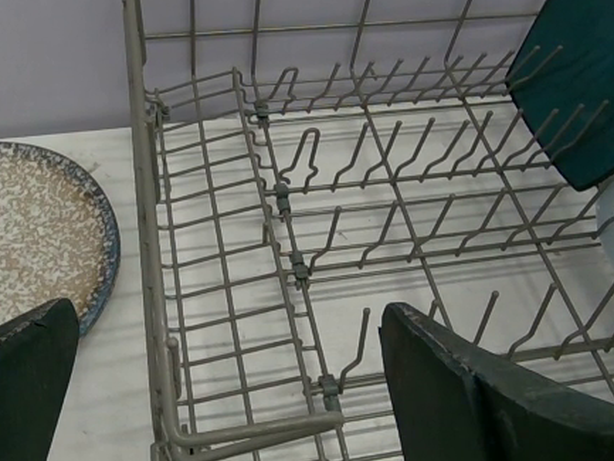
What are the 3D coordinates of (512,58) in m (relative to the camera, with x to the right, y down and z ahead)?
(0.227, -0.191, 0.653)

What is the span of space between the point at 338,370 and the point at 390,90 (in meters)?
0.339

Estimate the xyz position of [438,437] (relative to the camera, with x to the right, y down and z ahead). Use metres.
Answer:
(0.025, 0.039, 0.106)

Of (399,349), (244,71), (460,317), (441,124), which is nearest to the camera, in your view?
(399,349)

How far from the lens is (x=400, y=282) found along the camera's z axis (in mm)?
509

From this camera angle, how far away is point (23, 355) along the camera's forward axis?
0.358 ft

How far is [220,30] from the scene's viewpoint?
1.759 ft

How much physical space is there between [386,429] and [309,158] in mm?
266

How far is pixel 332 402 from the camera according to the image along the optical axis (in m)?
0.421

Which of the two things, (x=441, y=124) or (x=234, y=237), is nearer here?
(x=234, y=237)

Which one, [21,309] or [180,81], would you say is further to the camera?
[180,81]

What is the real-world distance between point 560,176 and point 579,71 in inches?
4.45

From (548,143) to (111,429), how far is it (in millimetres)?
477

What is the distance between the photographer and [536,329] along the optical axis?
0.496 meters

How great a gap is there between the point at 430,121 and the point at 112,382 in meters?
0.386

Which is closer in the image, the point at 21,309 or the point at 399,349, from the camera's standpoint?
the point at 399,349

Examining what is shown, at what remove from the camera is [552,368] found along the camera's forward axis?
478mm

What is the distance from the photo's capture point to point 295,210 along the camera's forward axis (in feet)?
1.761

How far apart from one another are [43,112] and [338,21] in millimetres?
313

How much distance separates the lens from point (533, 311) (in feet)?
1.663

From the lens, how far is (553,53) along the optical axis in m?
0.555

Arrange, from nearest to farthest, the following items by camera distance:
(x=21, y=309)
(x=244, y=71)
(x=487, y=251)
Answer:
1. (x=21, y=309)
2. (x=487, y=251)
3. (x=244, y=71)

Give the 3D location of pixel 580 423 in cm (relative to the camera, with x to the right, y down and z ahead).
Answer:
(3.2, 2.3, 6.8)
